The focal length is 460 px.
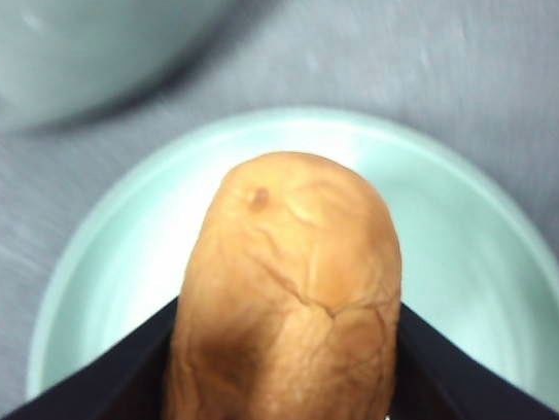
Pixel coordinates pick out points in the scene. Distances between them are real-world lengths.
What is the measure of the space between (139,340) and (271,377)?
29 millimetres

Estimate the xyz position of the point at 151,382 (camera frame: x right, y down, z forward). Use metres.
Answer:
(-0.025, 0.034, 0.092)

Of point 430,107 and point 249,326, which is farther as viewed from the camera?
point 430,107

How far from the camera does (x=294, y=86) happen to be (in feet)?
0.752

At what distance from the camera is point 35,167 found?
24.2 centimetres

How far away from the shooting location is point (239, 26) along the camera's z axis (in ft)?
0.799

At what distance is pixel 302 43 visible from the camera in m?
0.235

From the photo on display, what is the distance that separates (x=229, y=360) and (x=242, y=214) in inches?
1.19

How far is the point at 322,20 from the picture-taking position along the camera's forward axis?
23.6 centimetres

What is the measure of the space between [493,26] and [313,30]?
0.086 metres

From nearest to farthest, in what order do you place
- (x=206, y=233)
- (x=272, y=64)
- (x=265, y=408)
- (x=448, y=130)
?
(x=265, y=408)
(x=206, y=233)
(x=448, y=130)
(x=272, y=64)

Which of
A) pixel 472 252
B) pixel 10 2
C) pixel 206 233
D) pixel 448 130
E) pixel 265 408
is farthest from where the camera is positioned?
pixel 448 130

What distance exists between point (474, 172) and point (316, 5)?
0.382ft

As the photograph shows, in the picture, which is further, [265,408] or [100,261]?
[100,261]

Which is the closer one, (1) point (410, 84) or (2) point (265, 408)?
(2) point (265, 408)

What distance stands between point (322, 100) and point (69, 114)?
11.8cm

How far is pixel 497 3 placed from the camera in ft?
0.733

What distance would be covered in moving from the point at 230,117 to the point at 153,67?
4.3 centimetres

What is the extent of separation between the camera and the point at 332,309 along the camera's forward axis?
9.1 cm

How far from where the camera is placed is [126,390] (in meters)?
0.080

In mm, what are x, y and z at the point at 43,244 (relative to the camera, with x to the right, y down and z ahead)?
(-115, 17, 230)

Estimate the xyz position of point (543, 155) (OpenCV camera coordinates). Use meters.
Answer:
(0.114, -0.023, 0.203)

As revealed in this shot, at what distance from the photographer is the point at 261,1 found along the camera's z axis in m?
0.245
